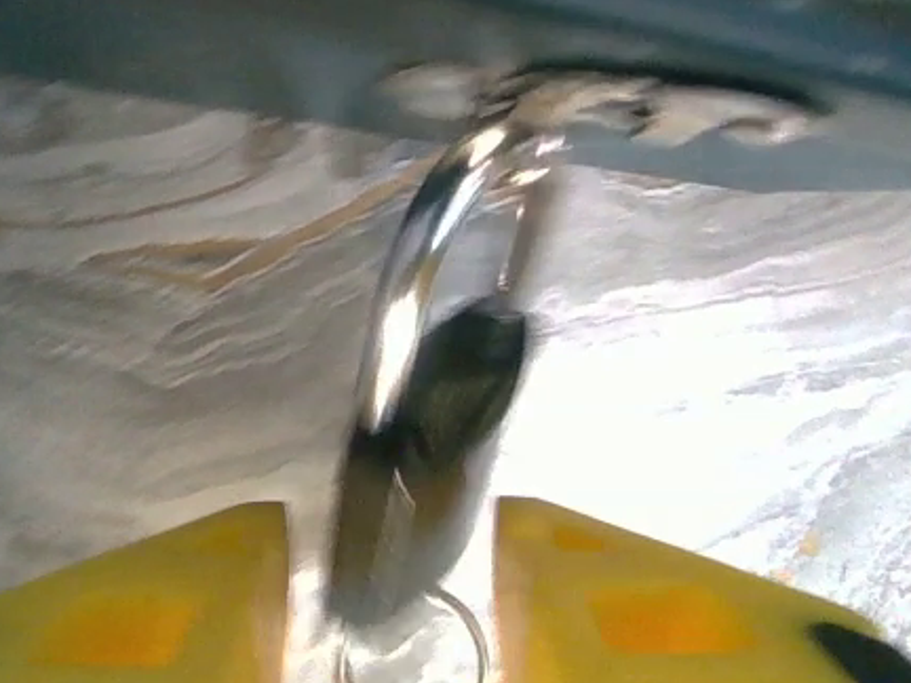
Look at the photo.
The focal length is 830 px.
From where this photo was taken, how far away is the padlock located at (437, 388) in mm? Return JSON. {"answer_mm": 88}
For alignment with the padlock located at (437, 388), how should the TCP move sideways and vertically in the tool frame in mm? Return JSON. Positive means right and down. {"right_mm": 5, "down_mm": -19}
